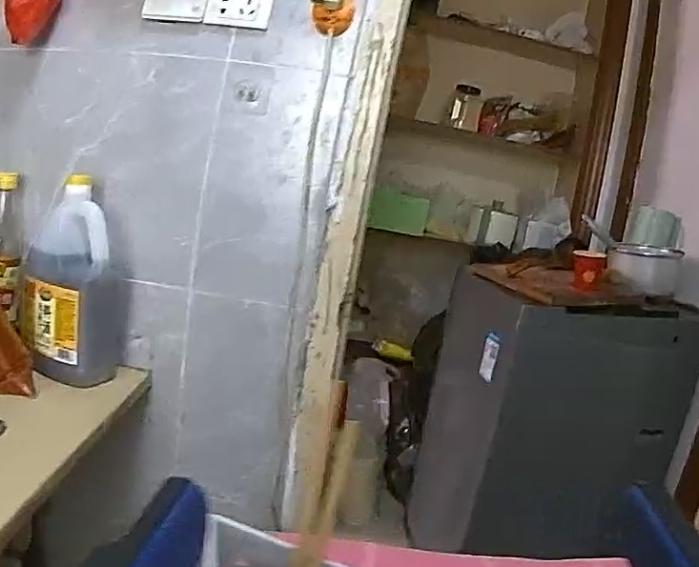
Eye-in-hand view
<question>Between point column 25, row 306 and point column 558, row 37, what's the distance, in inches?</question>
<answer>Looks like 72.8 in.</answer>
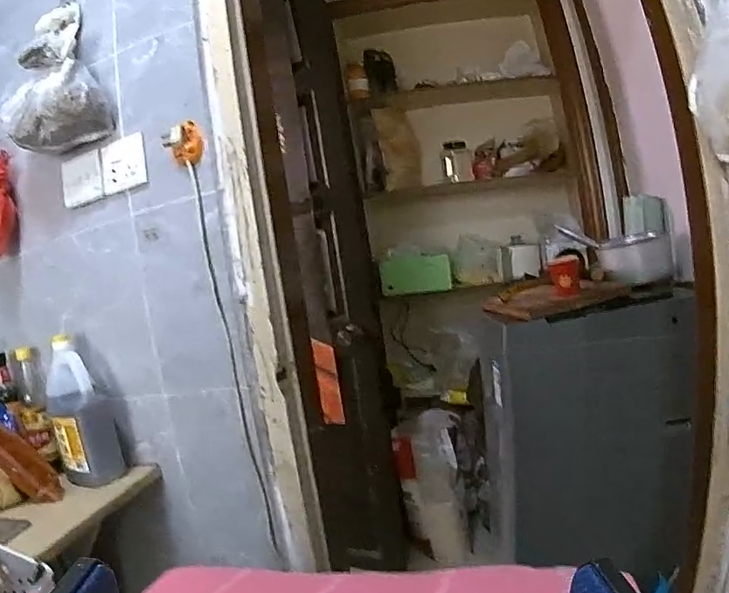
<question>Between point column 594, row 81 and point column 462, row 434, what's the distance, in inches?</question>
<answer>Looks like 51.1 in.</answer>
